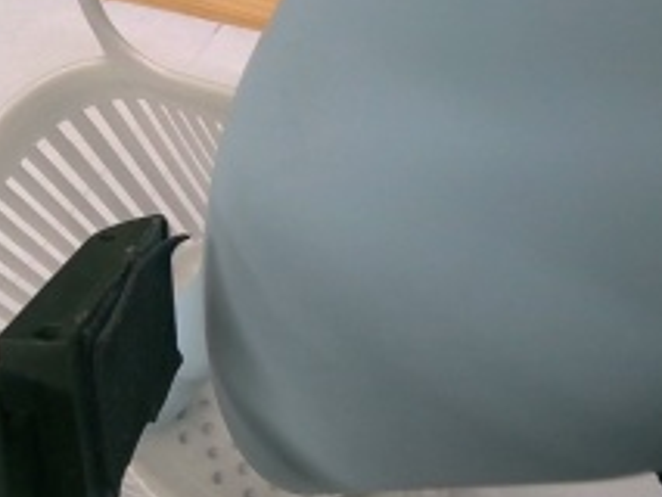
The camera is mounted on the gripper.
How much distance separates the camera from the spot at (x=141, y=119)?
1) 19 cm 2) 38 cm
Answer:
1
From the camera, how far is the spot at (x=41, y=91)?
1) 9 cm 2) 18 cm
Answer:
2
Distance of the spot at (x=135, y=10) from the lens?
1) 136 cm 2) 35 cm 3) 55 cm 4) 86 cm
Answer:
2
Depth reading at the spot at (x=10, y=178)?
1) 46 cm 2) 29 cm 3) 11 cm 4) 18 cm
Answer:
4
